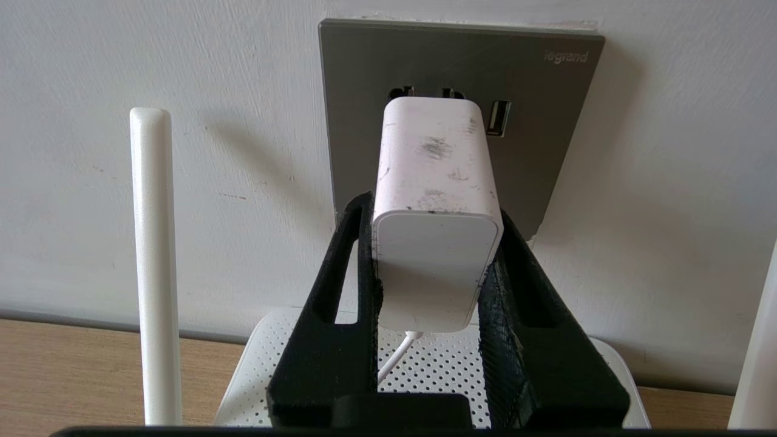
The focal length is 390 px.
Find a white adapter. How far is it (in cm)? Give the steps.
Pixel: (437, 212)
Edge pixels: (371, 220), (500, 216)
Size in pixels = sqrt((500 - 371)^2 + (220 - 216)^2) = 129 px
Real size: about 2.9 cm
Depth = focal length * real size / size in pixels = 390 * 2.9 / 129 = 8.8 cm
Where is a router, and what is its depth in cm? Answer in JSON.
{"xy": [243, 376], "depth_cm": 19.1}
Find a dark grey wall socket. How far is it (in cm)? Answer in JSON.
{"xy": [546, 121], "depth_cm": 12.5}
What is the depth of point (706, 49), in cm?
11.3
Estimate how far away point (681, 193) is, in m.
0.142
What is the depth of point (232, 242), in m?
0.188
